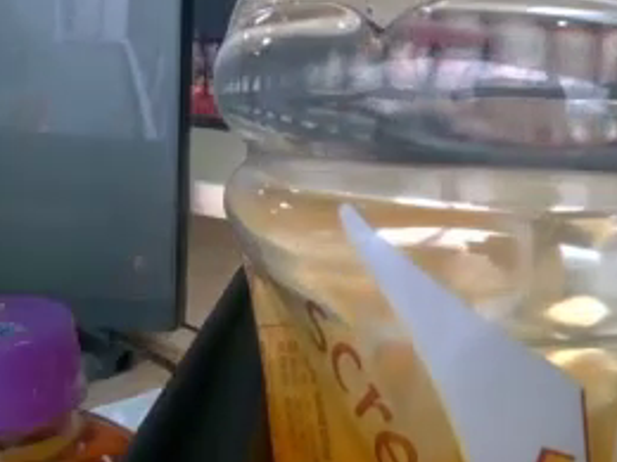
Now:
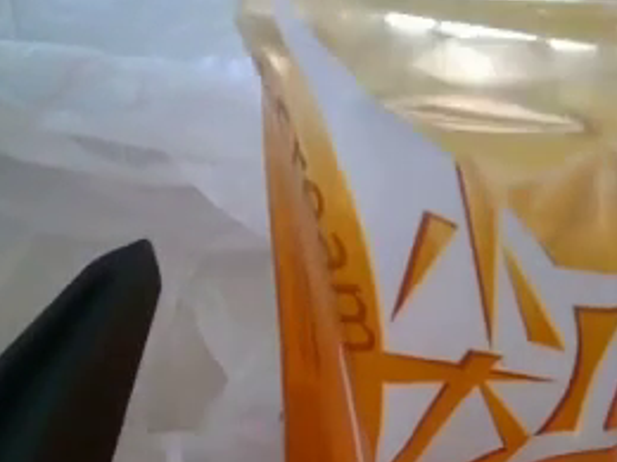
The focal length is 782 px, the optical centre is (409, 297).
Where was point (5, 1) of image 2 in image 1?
hidden
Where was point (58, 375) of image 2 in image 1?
on the gripper
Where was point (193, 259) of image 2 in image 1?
out of view
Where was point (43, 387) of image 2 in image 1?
on the gripper
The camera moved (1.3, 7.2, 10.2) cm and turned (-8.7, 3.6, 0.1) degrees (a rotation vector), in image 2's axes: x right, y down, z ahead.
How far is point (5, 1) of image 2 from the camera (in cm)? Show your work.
Same point in image 1: hidden, so can't triangulate
Estimated depth ≈ 16.5 cm
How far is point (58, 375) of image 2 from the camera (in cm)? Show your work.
Same point in image 1: it moves with the camera, so can't triangulate
Estimated depth ≈ 9.0 cm
